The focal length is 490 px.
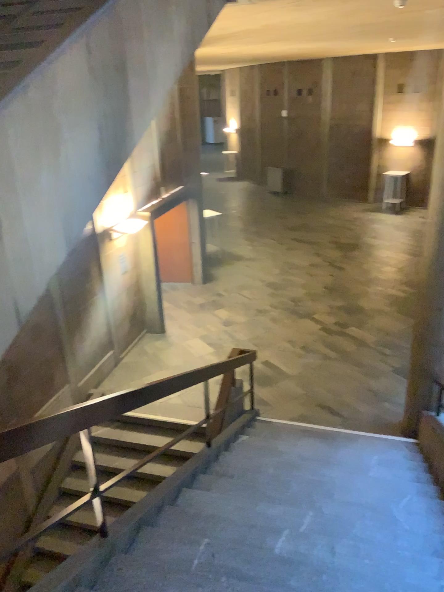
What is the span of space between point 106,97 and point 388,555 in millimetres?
3042

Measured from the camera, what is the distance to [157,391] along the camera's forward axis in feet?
9.77

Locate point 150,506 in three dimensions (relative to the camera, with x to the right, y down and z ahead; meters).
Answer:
(-0.44, 1.35, 3.06)

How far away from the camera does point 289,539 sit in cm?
293

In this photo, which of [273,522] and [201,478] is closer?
[273,522]

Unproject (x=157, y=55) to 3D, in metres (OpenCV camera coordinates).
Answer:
(-0.41, -1.51, 3.18)

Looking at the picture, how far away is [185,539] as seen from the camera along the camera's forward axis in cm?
286

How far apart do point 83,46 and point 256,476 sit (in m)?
3.25

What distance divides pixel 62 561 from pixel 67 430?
0.67 m

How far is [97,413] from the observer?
8.03 ft

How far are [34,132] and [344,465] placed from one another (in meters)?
3.79

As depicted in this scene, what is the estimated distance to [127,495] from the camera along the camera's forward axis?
303cm

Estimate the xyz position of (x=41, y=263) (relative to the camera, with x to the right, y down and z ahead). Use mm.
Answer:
(-810, -117, 2219)

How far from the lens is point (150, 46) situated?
10.1 ft

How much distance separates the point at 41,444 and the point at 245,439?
10.5 feet

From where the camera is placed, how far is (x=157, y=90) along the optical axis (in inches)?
128

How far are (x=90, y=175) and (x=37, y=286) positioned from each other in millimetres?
732

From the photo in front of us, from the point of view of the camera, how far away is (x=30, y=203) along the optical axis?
2.11 m

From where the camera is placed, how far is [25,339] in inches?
82.5
